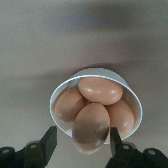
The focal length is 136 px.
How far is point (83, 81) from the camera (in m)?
0.161
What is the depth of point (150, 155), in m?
0.101
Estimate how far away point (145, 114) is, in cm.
22.5
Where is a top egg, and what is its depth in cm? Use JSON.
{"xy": [90, 127], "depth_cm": 14.8}
